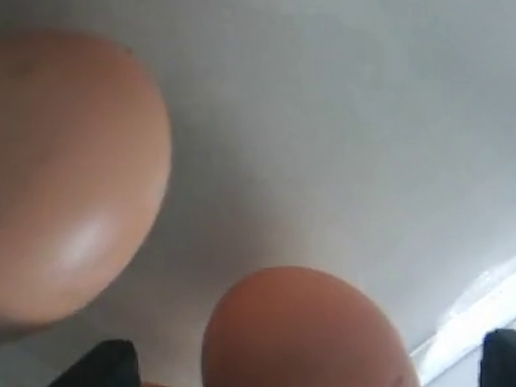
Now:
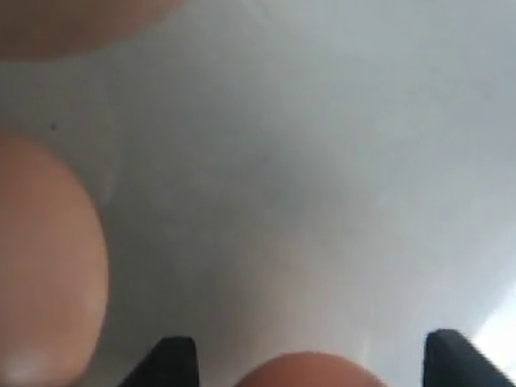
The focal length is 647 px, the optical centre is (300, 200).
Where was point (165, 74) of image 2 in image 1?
[208, 7]
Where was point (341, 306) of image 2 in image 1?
[341, 222]
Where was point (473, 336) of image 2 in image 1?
[451, 257]
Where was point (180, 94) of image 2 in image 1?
[219, 25]
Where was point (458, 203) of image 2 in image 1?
[442, 134]
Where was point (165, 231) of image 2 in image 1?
[198, 145]
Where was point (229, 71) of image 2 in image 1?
[260, 8]
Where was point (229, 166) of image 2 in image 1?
[255, 91]
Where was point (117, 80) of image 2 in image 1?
[169, 11]
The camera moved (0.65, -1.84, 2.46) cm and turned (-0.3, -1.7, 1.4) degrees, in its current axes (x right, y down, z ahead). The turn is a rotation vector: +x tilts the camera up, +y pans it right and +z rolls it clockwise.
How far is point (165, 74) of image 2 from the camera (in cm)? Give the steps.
Same point in image 1: (208, 7)
Lens distortion: small
Corrected for the turn = (208, 7) rotated by (0.3, 1.7, -1.4) degrees = (223, 6)
Disparity in y = 6 − 74 = -68 px
Pixels from centre = 6 − 200 = -194 px
Depth = (focal length × move down − pixels from centre × move ahead) ÷ disparity = (647 × (-1.84) − (-194) × 2.46) ÷ (-68) = (-1190.48 − (-477.24)) ÷ (-68) = -713.24 ÷ (-68) = 10.5 cm
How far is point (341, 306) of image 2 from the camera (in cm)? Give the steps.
Same point in image 1: (341, 222)
Lens distortion: small
Corrected for the turn = (341, 222) rotated by (0.3, 1.7, -1.4) degrees = (361, 217)
Disparity in y = 217 − 306 = -89 px
Pixels from centre = 217 − 200 = 17 px
Depth = (focal length × move down − pixels from centre × move ahead) ÷ disparity = (647 × (-1.84) − 17 × 2.46) ÷ (-89) = (-1190.48 − 41.82) ÷ (-89) = -1232.3 ÷ (-89) = 13.8 cm
